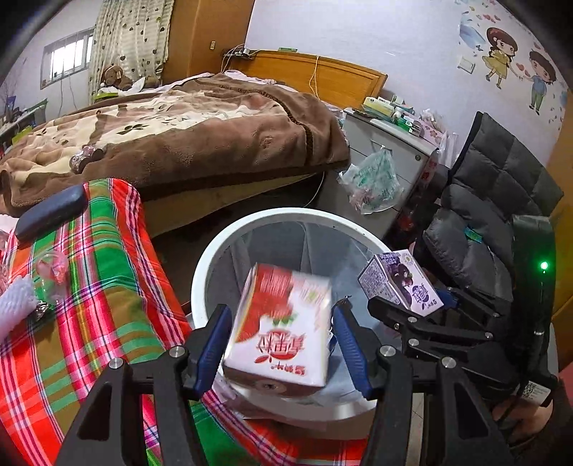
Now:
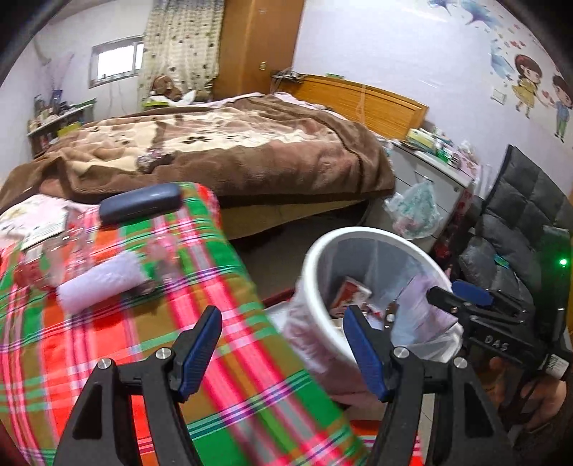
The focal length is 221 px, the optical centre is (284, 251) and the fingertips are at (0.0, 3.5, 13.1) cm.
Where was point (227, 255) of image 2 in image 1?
[115, 264]
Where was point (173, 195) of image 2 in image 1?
[76, 199]
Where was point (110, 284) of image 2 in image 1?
[10, 313]
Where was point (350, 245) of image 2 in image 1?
[272, 231]
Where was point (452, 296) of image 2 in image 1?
[397, 308]
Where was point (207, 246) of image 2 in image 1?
[96, 256]
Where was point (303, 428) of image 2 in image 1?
out of view
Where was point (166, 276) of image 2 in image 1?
[56, 296]
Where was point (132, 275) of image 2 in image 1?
[24, 302]
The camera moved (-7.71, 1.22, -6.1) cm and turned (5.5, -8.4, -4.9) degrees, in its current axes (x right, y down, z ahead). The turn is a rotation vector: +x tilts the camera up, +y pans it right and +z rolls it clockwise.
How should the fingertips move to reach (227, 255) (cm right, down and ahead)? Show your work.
Match in image 1: (115, 264)
Lens distortion: too large to triangulate
Depth by eye ≈ 25.6 cm
Right of the camera ≈ -6.8 cm
Down from the camera ≈ 0.5 cm
From the fingertips = (right, down, depth) − fingertips = (-6.8, 0.5, 25.6) − (0.0, 3.5, 13.1) = (-6.8, -3.0, 12.5) cm
Between the fingers? no
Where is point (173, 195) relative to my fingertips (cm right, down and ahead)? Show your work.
Match in image 1: (76, 199)
Lens distortion: too large to triangulate
Depth by eye ≈ 29.4 cm
Right of the camera ≈ -16.7 cm
Down from the camera ≈ -8.4 cm
From the fingertips = (right, down, depth) − fingertips = (-16.7, -8.4, 29.4) − (0.0, 3.5, 13.1) = (-16.7, -11.9, 16.3) cm
Between the fingers? no
